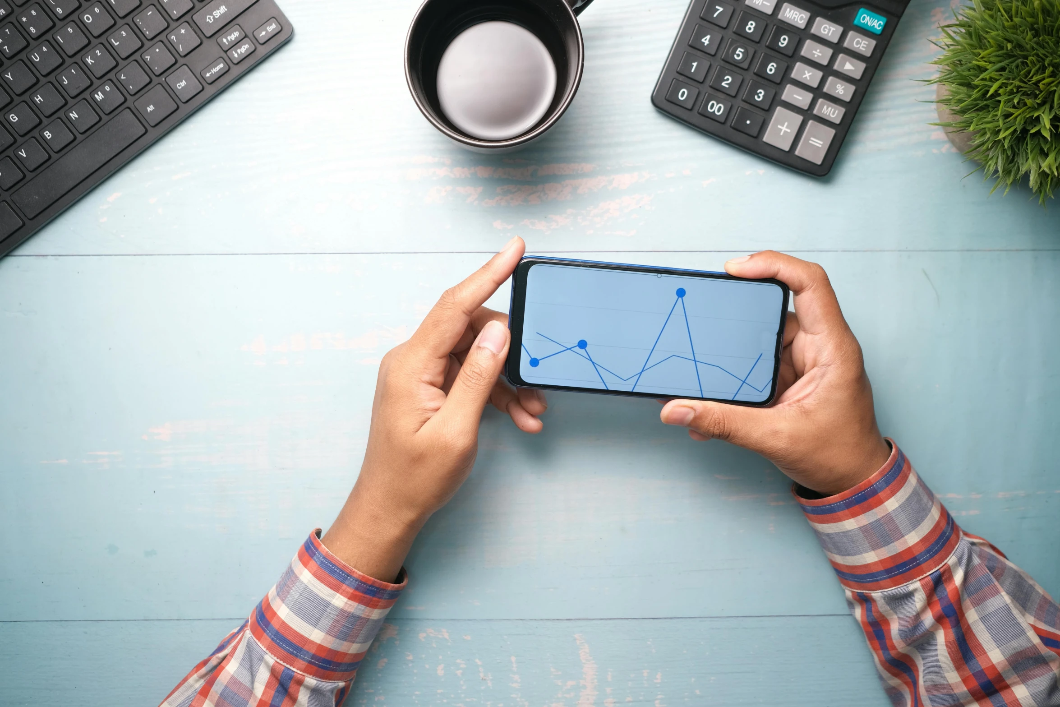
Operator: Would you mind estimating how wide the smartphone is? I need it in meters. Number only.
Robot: 0.072
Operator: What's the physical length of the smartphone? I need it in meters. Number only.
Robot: 0.153
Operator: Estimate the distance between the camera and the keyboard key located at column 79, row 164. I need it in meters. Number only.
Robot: 0.426
